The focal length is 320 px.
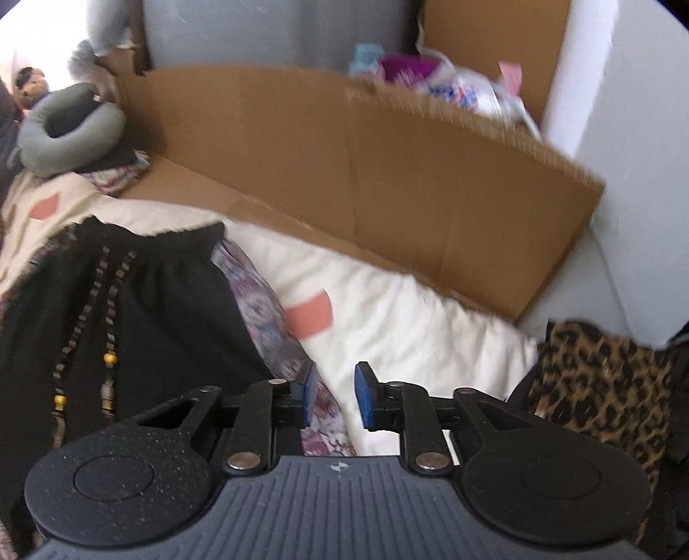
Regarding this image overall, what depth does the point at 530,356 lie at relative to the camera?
302mm

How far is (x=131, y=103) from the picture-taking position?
51.1 cm

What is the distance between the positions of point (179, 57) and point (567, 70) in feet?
2.076

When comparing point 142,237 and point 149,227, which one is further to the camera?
point 149,227

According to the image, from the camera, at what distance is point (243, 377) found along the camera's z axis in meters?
0.274

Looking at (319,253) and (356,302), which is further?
(319,253)

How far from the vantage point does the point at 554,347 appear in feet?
0.766

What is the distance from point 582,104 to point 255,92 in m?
0.389

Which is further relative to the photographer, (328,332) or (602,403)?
(328,332)

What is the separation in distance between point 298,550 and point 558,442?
59mm

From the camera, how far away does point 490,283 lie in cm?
32.4

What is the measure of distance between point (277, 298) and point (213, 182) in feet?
1.074

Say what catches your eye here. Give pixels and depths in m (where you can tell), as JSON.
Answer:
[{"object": "bear-print panel", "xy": [267, 319], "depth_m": 0.303}, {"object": "grey neck pillow", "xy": [69, 129]}, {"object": "cream sheet", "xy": [409, 328], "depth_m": 0.324}, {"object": "leopard-print cloth", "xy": [603, 388], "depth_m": 0.200}]

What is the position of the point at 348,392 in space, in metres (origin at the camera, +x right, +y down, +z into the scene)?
(0.006, 0.093, 0.292)

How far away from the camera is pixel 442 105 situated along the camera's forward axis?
24.1 centimetres

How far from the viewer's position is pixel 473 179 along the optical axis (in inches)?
9.66

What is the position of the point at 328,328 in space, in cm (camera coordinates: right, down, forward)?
(-1.4, 3.7, 33.3)

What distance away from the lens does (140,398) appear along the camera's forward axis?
25.4 centimetres
